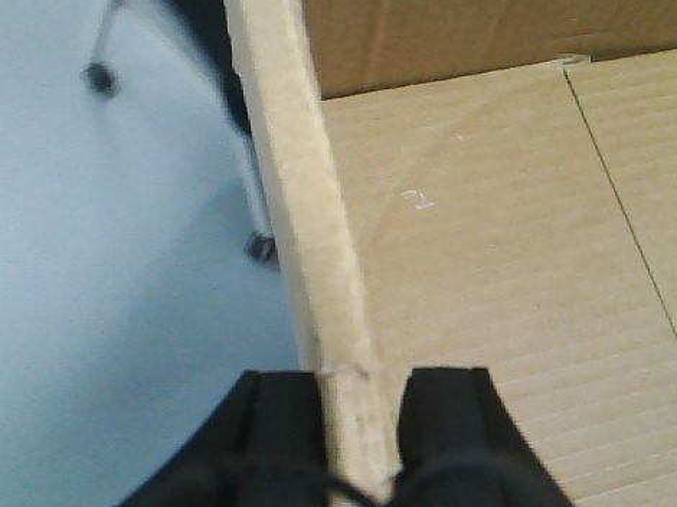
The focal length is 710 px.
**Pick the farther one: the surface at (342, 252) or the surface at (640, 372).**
The surface at (640, 372)

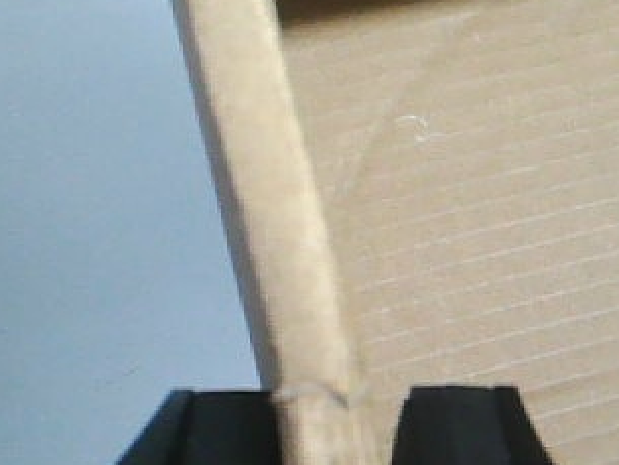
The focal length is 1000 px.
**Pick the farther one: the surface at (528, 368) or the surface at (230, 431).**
The surface at (528, 368)

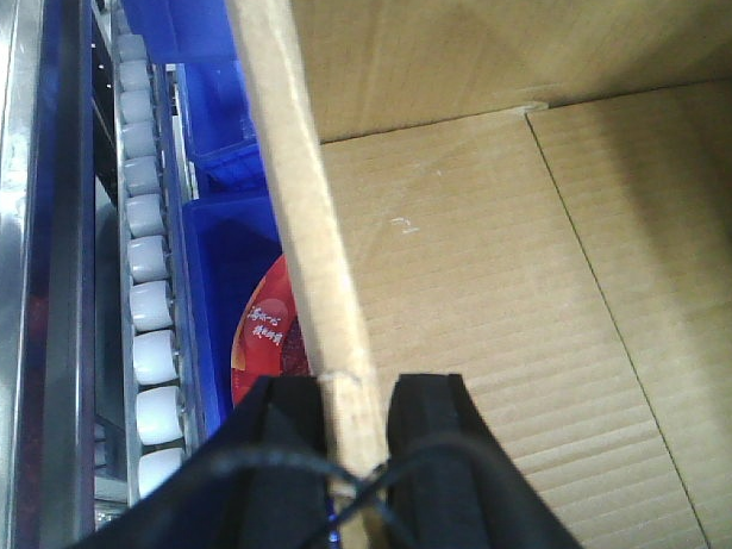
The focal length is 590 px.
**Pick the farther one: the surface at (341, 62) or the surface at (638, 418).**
The surface at (638, 418)

